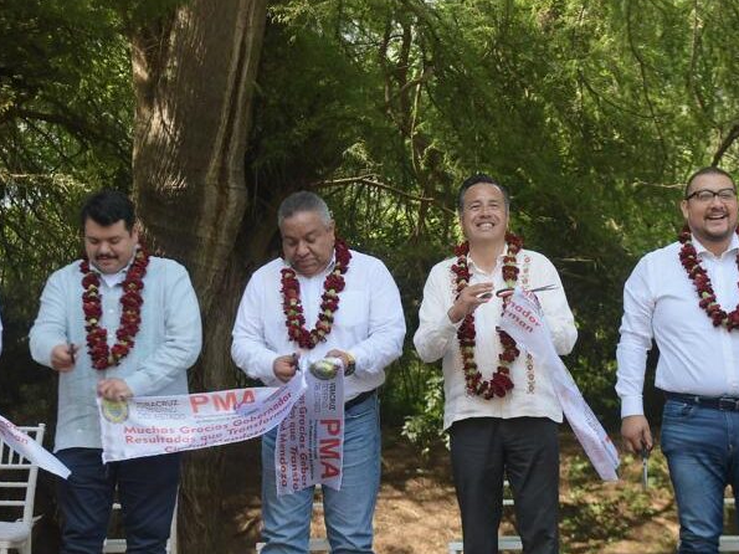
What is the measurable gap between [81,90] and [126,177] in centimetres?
73

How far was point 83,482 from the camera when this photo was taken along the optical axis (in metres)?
4.72

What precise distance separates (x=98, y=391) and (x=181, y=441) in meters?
0.32

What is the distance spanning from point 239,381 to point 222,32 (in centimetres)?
244

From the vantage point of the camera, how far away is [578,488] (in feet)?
34.2

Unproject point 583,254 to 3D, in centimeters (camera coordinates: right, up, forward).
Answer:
(136, 15, 853)

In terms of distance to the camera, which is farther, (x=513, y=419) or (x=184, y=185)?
(x=184, y=185)

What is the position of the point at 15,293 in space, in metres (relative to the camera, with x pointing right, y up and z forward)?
(-2.23, -0.11, 8.64)

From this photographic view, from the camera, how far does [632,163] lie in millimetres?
8056

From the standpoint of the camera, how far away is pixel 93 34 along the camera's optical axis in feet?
23.1

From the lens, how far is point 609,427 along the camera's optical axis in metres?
10.5

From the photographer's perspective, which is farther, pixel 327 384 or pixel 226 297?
pixel 226 297

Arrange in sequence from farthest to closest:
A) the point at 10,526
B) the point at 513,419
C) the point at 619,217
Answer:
the point at 619,217, the point at 10,526, the point at 513,419

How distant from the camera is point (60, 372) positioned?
4757 mm

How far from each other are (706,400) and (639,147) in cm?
377

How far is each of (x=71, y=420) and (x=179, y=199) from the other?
2.69 meters

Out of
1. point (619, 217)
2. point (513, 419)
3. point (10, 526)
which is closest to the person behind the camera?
point (513, 419)

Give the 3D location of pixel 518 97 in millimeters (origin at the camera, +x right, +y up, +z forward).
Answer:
(874, 1052, 7904)

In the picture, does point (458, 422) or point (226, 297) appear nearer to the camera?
point (458, 422)

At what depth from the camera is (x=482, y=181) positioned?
186 inches

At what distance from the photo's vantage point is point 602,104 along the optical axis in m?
8.11

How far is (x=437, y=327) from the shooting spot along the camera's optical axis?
452 cm

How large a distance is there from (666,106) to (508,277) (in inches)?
158
